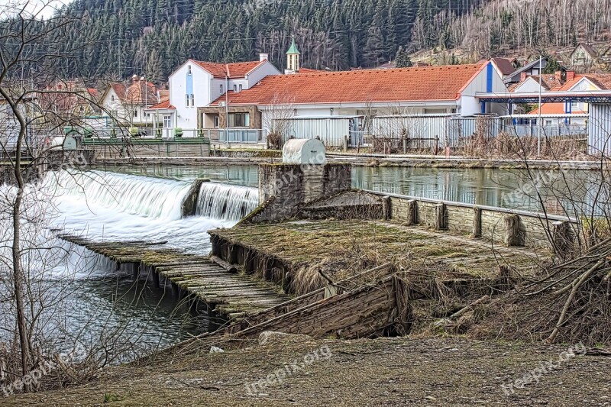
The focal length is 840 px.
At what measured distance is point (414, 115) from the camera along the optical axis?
1945 inches

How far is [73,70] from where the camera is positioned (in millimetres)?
9188

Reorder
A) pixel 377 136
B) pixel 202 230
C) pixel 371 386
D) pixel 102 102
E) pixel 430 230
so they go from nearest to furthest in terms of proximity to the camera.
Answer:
1. pixel 371 386
2. pixel 102 102
3. pixel 430 230
4. pixel 202 230
5. pixel 377 136

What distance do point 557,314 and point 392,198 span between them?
10.2m

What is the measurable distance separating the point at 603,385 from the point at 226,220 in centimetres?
1793

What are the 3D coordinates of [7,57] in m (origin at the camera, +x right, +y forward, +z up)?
(-2.77, 7.85, 1.36)

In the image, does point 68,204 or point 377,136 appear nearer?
point 68,204

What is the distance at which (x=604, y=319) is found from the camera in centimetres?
927

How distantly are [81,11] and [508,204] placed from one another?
19.8 metres

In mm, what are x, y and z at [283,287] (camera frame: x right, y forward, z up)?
(-388, 15039, -1497)

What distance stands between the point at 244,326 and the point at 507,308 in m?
3.35

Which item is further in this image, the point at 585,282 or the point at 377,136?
the point at 377,136

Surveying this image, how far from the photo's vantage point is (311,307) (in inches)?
419

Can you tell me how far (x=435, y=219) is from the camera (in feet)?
58.8

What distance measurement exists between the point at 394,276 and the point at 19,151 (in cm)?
555

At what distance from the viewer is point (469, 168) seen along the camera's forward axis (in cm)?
4031

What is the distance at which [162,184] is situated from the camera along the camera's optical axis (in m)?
28.8

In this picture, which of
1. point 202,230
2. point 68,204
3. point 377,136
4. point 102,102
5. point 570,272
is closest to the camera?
point 102,102

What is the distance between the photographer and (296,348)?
8.80 meters

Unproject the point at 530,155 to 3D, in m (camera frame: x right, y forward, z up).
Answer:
(11.32, 42.47, 2.42)

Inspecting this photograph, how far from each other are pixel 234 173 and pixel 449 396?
116 ft

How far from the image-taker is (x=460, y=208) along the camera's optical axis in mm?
17516

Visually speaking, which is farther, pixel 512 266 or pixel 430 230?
pixel 430 230
